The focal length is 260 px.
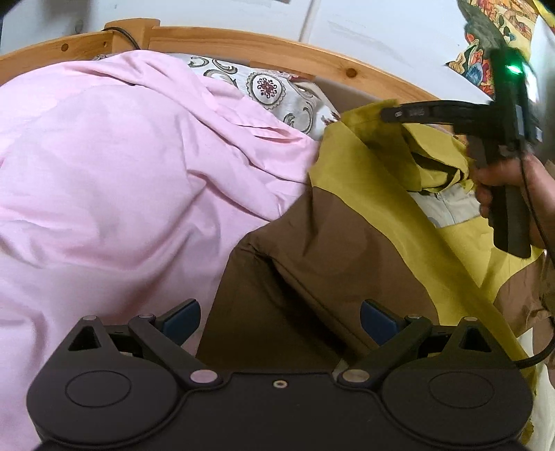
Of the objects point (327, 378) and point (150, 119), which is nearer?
point (327, 378)

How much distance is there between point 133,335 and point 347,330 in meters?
0.14

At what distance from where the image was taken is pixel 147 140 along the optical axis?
0.542 ft

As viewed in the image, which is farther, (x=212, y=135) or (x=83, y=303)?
(x=212, y=135)

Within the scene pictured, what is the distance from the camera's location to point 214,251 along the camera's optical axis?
8.16 inches

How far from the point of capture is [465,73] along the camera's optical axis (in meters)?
0.38

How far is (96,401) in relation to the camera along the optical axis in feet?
0.14

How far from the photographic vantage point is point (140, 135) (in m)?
0.16

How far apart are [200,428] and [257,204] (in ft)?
0.72

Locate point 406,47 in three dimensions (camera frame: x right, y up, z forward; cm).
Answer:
(24.5, 38.7, 37.3)

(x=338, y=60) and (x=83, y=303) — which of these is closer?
(x=83, y=303)

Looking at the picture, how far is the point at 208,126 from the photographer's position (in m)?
0.23

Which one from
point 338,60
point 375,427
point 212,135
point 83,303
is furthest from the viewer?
point 338,60

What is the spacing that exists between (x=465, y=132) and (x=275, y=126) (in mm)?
235

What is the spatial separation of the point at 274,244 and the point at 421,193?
273 mm

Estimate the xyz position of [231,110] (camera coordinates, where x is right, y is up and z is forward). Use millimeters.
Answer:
(-60, 152, 274)

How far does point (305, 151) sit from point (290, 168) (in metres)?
0.06

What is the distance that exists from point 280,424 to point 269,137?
0.31 metres

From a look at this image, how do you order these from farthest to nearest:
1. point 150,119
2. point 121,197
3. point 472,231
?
point 472,231, point 150,119, point 121,197

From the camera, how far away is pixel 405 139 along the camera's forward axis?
11.81 inches

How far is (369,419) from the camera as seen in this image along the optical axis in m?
0.04

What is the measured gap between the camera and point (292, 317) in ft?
0.65

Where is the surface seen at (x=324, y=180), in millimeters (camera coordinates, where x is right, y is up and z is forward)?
(44, 65, 272)
